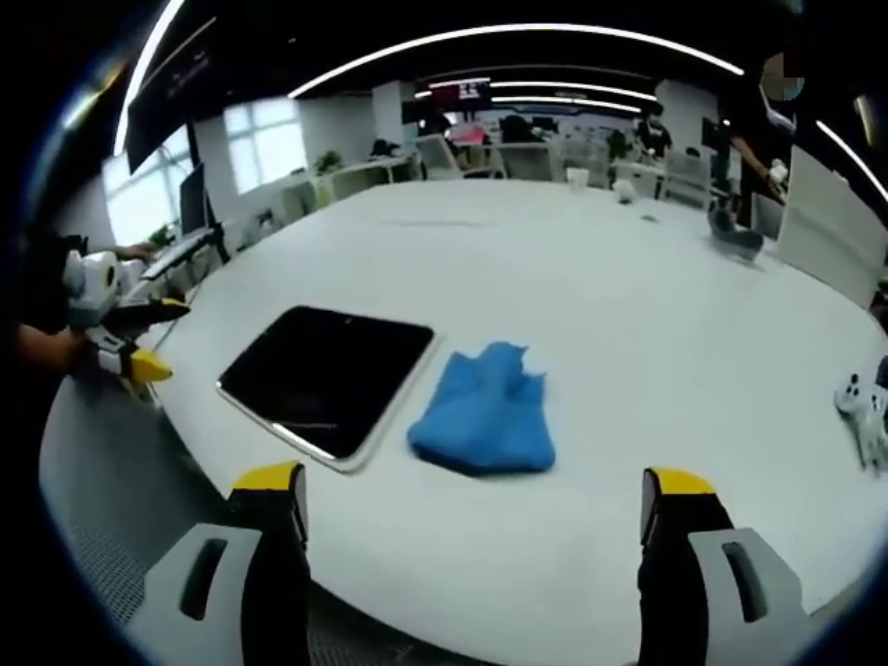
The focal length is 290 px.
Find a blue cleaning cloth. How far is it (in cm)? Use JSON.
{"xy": [482, 423], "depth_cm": 18.4}
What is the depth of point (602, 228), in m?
0.530
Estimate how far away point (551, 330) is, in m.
0.282
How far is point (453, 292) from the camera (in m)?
0.354
